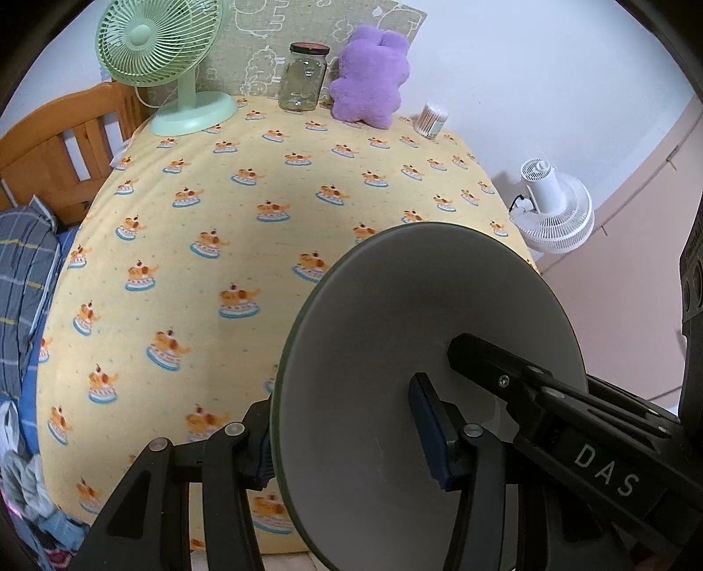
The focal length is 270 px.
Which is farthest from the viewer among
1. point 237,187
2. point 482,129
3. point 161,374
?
point 482,129

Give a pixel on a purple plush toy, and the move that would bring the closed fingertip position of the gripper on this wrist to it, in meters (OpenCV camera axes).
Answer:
(369,75), offset (0.028, -0.448, 0.220)

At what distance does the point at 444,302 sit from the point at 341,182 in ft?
0.946

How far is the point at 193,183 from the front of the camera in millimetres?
276

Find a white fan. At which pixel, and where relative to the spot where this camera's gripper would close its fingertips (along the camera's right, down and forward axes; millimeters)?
[554, 207], offset (562, -315, 437)

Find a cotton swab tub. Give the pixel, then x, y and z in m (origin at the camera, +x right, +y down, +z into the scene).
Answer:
(433, 119), at (0.167, -0.395, 0.452)

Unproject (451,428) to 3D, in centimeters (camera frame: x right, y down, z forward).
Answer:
(3.2, 4.0, 7.9)

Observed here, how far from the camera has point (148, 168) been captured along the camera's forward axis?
26.6cm

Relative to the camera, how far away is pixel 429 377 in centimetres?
12.0

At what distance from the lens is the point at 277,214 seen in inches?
11.33

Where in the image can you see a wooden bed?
[45, 161]

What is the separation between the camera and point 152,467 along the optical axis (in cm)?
5.1

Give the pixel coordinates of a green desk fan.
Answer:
(167, 57)

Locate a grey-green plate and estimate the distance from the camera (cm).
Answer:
(396, 334), 11.4 cm

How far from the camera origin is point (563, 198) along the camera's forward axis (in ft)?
1.816

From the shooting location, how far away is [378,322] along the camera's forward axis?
0.106 meters

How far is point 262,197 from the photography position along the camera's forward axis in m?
0.294

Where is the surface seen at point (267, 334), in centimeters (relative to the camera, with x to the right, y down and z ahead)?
(-7.6, 2.4, 22.9)

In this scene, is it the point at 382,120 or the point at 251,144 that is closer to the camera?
the point at 251,144

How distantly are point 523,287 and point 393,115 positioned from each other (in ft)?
1.942

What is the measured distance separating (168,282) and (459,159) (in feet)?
1.854

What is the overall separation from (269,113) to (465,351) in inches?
19.84

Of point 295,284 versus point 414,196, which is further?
point 414,196
